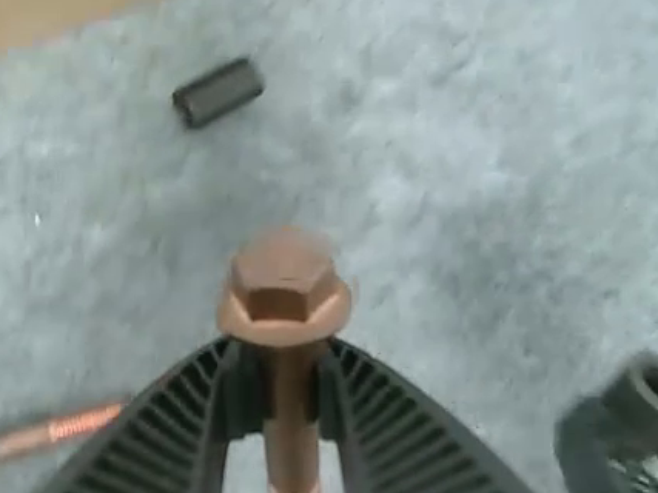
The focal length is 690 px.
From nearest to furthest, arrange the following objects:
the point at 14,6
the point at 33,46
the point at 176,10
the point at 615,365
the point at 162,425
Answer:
the point at 162,425, the point at 14,6, the point at 33,46, the point at 176,10, the point at 615,365

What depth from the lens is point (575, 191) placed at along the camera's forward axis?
0.36m

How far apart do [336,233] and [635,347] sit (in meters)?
0.17

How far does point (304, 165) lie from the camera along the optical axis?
30.5 centimetres

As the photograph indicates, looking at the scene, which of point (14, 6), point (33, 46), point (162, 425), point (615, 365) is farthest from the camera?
point (615, 365)

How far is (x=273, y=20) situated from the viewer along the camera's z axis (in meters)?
0.31

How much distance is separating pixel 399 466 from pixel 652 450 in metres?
0.09

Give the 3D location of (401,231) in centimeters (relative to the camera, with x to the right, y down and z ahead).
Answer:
(3.3, -0.7, 31.7)

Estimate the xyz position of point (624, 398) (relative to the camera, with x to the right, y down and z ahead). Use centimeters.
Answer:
(6.5, 3.3, 15.5)

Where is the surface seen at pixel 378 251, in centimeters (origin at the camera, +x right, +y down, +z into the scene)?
(2.2, 0.2, 31.0)

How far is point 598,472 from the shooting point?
0.479ft

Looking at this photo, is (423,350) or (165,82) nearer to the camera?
(165,82)

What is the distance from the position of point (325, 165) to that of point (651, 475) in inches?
7.67

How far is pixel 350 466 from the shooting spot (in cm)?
9.8

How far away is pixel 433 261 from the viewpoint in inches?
12.60

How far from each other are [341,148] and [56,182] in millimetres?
121

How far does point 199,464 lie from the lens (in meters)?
0.10

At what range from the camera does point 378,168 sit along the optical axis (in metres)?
0.32

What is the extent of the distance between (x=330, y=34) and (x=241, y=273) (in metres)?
0.24

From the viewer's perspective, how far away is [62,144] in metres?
0.27

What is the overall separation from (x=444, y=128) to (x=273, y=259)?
0.24 metres

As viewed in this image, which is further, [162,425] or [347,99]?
[347,99]
